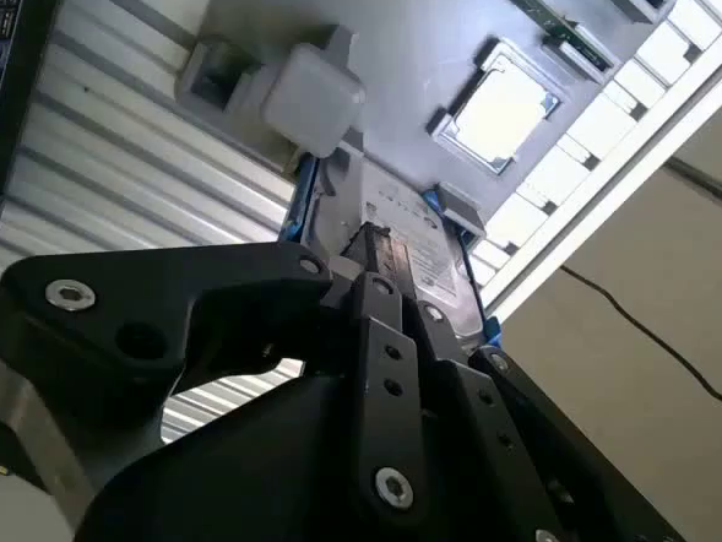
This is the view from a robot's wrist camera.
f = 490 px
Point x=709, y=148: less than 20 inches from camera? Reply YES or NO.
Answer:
NO
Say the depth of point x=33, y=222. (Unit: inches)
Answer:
14.1 inches
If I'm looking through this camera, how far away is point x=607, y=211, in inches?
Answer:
13.8 inches
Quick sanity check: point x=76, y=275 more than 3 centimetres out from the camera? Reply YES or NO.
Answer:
YES
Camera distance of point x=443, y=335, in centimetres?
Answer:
12.1 centimetres
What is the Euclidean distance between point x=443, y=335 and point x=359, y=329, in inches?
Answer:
1.2 inches
